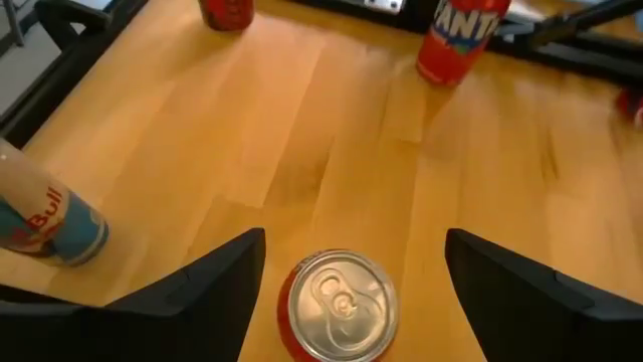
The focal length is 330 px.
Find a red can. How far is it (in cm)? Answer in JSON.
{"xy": [467, 19], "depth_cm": 32.3}
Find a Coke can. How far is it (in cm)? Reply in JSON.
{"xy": [338, 301], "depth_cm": 15.8}
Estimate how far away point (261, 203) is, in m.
0.311
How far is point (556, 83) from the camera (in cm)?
43.3
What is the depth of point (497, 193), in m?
0.342
